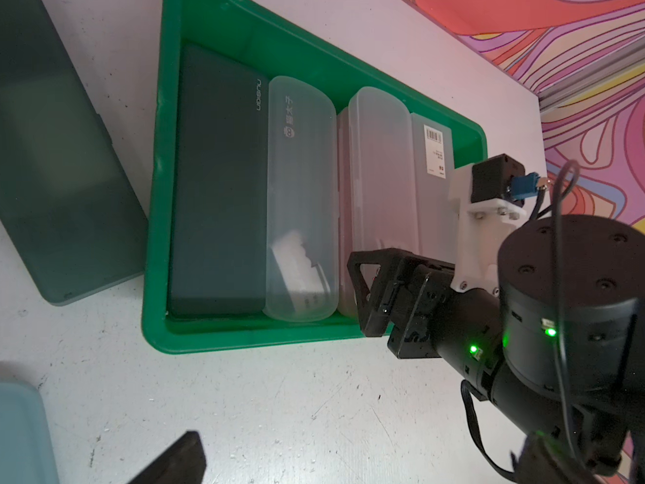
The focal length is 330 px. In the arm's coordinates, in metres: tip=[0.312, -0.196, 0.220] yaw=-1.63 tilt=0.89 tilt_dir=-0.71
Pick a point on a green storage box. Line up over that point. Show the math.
Green storage box: pixel (159, 181)
Spot straight below the gripper: (202, 378)
Offset right in the picture: about -0.048 m
Offset up in the picture: about 0.117 m
Picture right, in the arm's axes = (cos(yaw), sin(yaw)) = (cos(-1.63), sin(-1.63)) = (-0.059, -0.998)
Picture up, in the arm's axes = (-sin(yaw), cos(yaw)) = (0.998, -0.059)
Move = offset right * picture right + offset up * picture up = -0.048 * (-0.059, -0.998) + 0.117 * (0.998, -0.059) = (0.120, 0.041) m
Target = tip + move = (0.312, -0.196) + (0.120, 0.041) = (0.432, -0.155) m
Length of the move = sqrt(0.120^2 + 0.041^2) = 0.127 m
Lined up before the move (within 0.02 m)? 0.127 >= 0.02, so no
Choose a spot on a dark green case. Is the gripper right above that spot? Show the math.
Dark green case: pixel (18, 141)
Spot straight below the gripper: (202, 378)
Offset right in the picture: about -0.119 m
Offset up in the picture: about 0.138 m
Picture right, in the arm's axes = (cos(yaw), sin(yaw)) = (cos(-1.63), sin(-1.63)) = (-0.059, -0.998)
Picture up, in the arm's axes = (-sin(yaw), cos(yaw)) = (0.998, -0.059)
Move = offset right * picture right + offset up * picture up = -0.119 * (-0.059, -0.998) + 0.138 * (0.998, -0.059) = (0.145, 0.111) m
Target = tip + move = (0.312, -0.196) + (0.145, 0.111) = (0.457, -0.085) m
Length of the move = sqrt(0.145^2 + 0.111^2) = 0.183 m
Lined up (within 0.02 m)? 0.183 >= 0.02, so no
